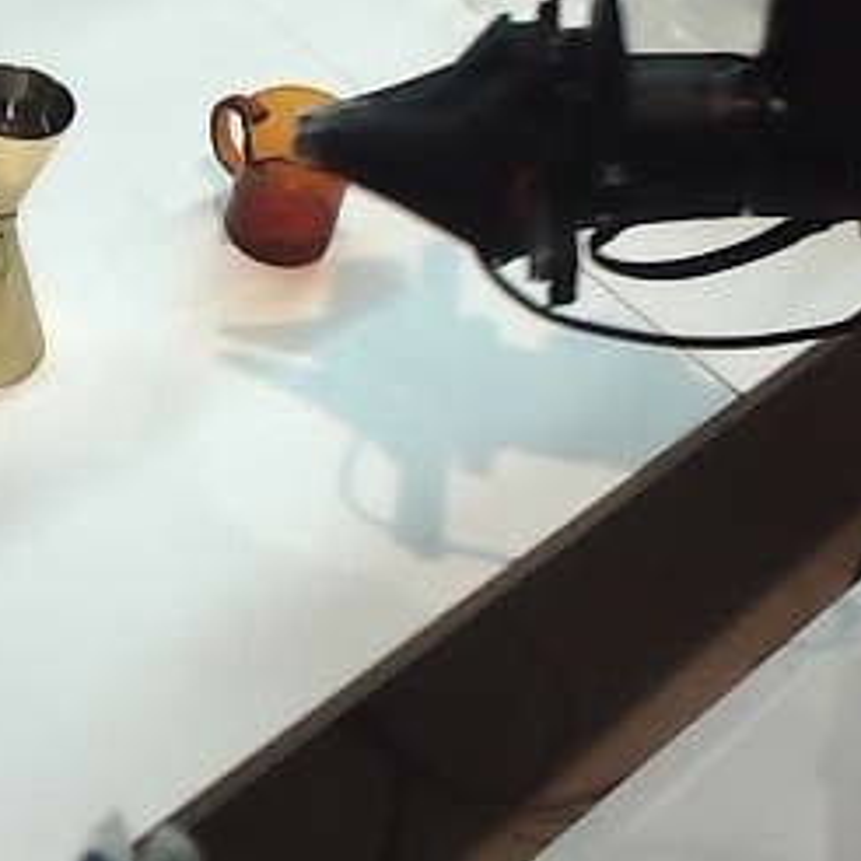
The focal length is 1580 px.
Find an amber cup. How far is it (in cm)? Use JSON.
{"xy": [281, 211], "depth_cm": 69.3}
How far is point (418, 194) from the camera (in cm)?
54.4
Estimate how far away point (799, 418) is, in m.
1.80
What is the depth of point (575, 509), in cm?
65.2
